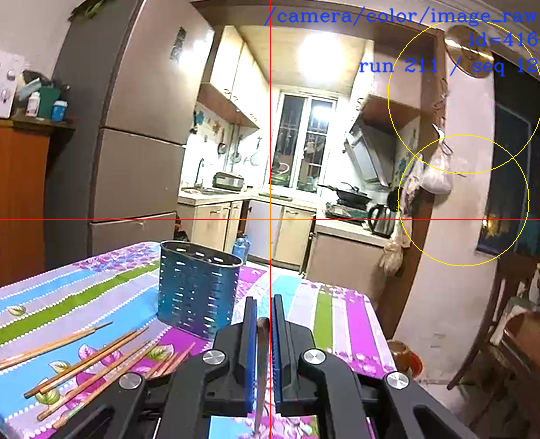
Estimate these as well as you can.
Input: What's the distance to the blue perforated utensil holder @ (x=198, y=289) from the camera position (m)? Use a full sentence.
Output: The distance from the camera to the blue perforated utensil holder @ (x=198, y=289) is 0.423 m.
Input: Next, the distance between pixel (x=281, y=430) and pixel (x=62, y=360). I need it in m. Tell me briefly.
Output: Straight-line distance, pixel (x=281, y=430) to pixel (x=62, y=360): 0.313 m.
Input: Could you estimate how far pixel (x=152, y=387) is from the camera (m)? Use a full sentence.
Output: The image puts pixel (x=152, y=387) at a depth of 0.067 m.
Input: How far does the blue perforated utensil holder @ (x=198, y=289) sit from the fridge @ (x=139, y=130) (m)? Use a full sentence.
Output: Between the fridge @ (x=139, y=130) and the blue perforated utensil holder @ (x=198, y=289), the distance is 0.835 m.
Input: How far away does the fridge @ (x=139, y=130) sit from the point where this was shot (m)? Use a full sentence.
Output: The estimated depth of the fridge @ (x=139, y=130) from the camera is 0.970 m.
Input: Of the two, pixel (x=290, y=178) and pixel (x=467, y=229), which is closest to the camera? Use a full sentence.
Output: Out of pixel (x=290, y=178) and pixel (x=467, y=229), closest to the camera is pixel (x=467, y=229).
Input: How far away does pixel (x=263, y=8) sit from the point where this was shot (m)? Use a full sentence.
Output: The camera is separated from pixel (x=263, y=8) by 1.321 m.
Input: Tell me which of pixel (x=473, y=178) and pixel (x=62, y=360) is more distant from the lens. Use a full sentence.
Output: Checking pixel (x=473, y=178) against pixel (x=62, y=360), the farther from the camera turns out to be pixel (x=473, y=178).
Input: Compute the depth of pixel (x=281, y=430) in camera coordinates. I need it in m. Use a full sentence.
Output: From where the picture was taken, pixel (x=281, y=430) is about 0.254 m away.
